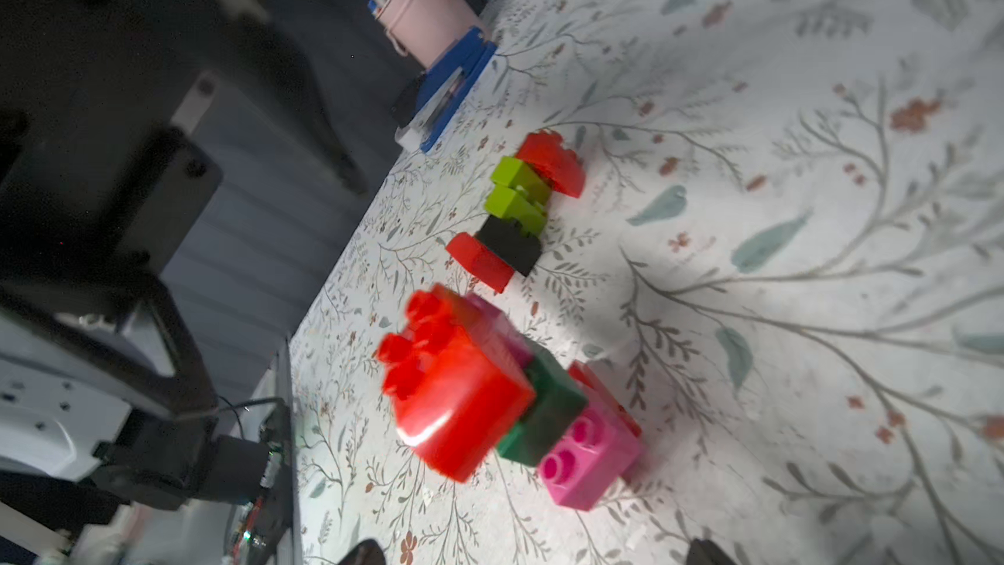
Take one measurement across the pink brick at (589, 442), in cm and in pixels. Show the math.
Actual span ≈ 3.3 cm
Edges: (548, 488), (616, 414)
Apparent span = √((616 − 548)² + (488 − 414)²) = 100 px
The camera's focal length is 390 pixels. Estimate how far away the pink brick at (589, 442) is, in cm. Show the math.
Distance from the camera = focal length × actual span / apparent span = 390 × 3.3 / 100 = 12.9 cm
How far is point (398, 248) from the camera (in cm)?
46.1
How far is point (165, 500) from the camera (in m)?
0.369
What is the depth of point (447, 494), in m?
0.235
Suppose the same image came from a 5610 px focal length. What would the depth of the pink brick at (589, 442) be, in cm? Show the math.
Distance from the camera = focal length × actual span / apparent span = 5610 × 3.3 / 100 = 185.1 cm
